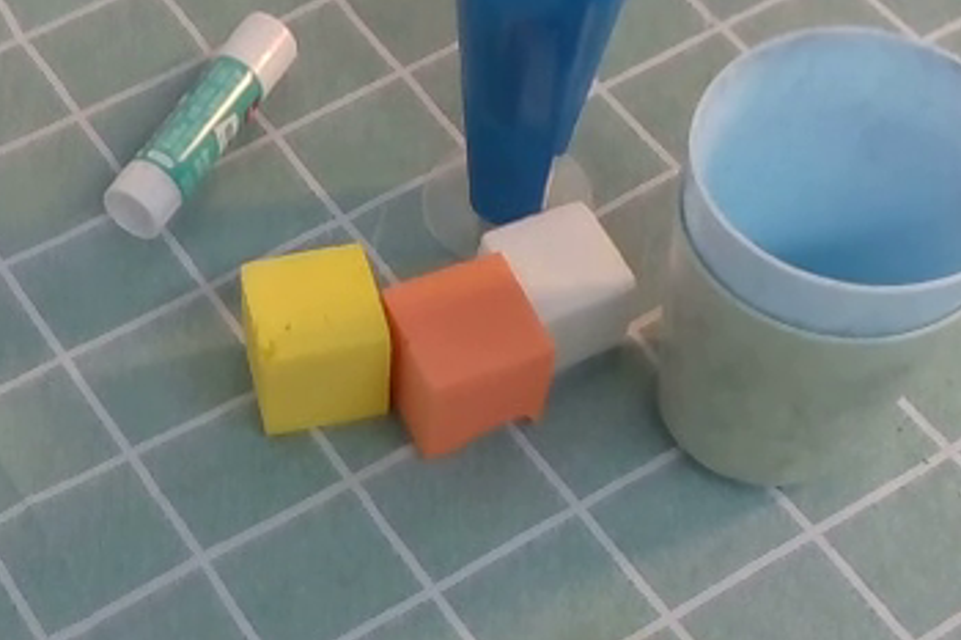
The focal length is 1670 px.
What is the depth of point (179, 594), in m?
0.444
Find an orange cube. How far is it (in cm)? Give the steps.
Pixel: (470, 374)
Edge pixels: (437, 273), (493, 428)
Span in pixels = sqrt((493 - 437)^2 + (428 - 273)^2) = 165 px
Actual span ≈ 4.5 cm
Depth = focal length * actual span / span in pixels = 1670 * 4.5 / 165 = 45.5 cm
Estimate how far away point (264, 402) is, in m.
0.453
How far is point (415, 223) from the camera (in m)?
0.503
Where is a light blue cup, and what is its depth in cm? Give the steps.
Pixel: (860, 185)
Edge pixels: (821, 334), (896, 35)
Span in pixels = sqrt((896 - 821)^2 + (334 - 35)^2) = 308 px
Actual span ≈ 7.4 cm
Depth = focal length * actual span / span in pixels = 1670 * 7.4 / 308 = 40.1 cm
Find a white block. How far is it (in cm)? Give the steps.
Pixel: (561, 254)
Edge pixels: (528, 219), (611, 344)
Span in pixels = sqrt((611 - 528)^2 + (344 - 219)^2) = 150 px
Actual span ≈ 4.2 cm
Depth = focal length * actual span / span in pixels = 1670 * 4.2 / 150 = 46.8 cm
